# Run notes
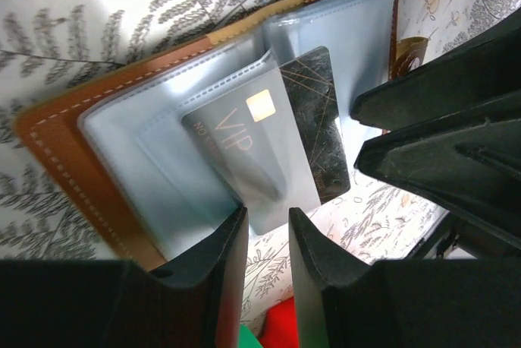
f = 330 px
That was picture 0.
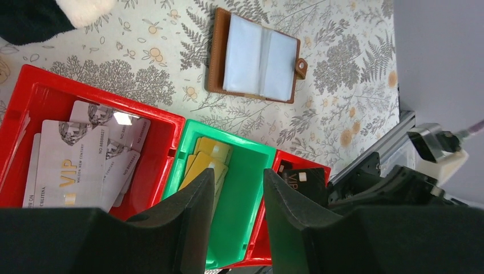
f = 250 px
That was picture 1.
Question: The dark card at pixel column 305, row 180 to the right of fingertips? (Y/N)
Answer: Y

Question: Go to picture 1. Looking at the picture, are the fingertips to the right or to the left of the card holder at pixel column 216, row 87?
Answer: right

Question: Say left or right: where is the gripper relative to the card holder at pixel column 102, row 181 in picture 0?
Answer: right

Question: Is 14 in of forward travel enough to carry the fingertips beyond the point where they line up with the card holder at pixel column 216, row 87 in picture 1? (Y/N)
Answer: Y

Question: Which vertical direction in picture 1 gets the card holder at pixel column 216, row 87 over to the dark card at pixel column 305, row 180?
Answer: down

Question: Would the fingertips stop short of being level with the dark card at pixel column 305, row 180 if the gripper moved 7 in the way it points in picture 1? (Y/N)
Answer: N

